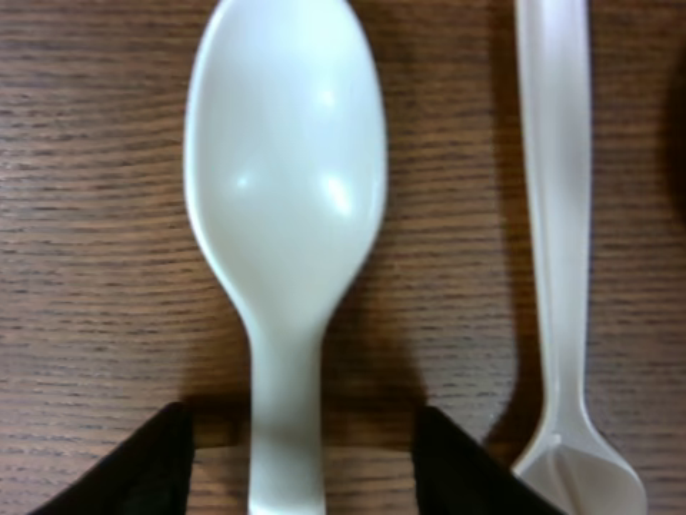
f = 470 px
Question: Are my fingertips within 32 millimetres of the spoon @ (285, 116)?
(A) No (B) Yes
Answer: A

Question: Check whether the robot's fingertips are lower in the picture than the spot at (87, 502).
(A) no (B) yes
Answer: A

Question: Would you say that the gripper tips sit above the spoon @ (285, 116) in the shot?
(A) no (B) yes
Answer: A

